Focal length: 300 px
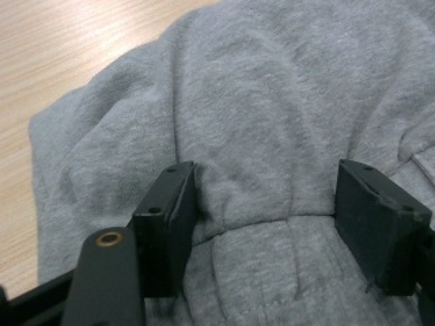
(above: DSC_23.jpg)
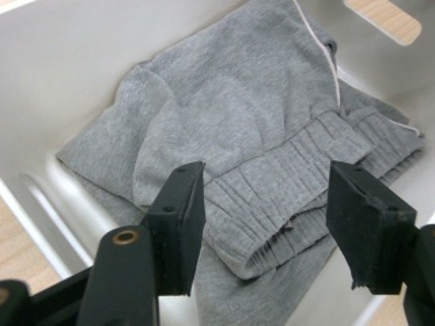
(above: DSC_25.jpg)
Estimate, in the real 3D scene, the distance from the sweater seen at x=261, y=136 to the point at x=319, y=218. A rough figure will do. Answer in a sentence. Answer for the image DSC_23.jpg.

The vector from the sweater seen at x=261, y=136 to the point at x=319, y=218 has a length of 3 cm.

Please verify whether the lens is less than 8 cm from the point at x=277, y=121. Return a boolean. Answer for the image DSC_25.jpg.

False

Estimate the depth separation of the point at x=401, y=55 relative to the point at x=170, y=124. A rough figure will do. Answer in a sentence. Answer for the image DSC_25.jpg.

The depth gap between the point at x=170, y=124 and the farther point at x=401, y=55 is 5 cm.

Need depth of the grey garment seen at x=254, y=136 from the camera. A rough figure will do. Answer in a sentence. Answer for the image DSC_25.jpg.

The distance from the camera to the grey garment seen at x=254, y=136 is 18 cm.

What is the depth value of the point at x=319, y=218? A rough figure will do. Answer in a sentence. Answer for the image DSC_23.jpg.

From the lens, the point at x=319, y=218 is about 9 cm away.

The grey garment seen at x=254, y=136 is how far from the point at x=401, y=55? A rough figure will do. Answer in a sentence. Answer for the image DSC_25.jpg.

A string stretched from the point at x=401, y=55 to the grey garment seen at x=254, y=136 would measure 16 cm.

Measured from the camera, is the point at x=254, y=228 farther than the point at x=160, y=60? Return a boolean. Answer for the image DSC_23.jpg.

False

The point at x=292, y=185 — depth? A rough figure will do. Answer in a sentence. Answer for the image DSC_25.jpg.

Relative to the camera, the point at x=292, y=185 sits at a depth of 18 cm.

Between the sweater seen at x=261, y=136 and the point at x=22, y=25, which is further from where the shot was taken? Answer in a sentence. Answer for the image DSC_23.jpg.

Of the point at x=22, y=25 and the sweater seen at x=261, y=136, the one farther from the camera is the point at x=22, y=25.

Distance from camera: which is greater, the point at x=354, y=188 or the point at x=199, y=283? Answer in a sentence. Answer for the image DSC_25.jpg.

From the camera's viewpoint, the farther of the point at x=354, y=188 and the point at x=199, y=283 is the point at x=199, y=283.

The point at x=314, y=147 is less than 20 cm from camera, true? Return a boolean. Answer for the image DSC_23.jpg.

True

